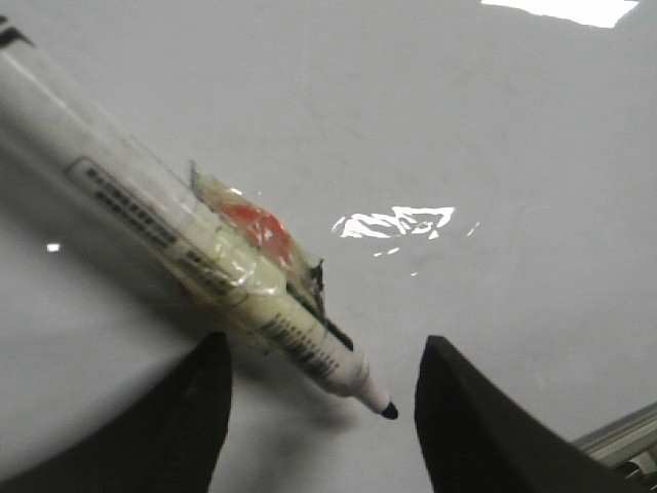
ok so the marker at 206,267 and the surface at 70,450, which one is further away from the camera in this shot The marker at 206,267.
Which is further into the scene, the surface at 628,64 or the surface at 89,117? The surface at 628,64.
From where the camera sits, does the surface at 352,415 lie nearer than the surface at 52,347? Nope.
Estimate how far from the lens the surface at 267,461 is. 157 millimetres.
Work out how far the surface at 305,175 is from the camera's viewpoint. 154 millimetres.
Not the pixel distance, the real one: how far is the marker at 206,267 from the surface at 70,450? 41 millimetres.
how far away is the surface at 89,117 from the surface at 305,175 76 millimetres.
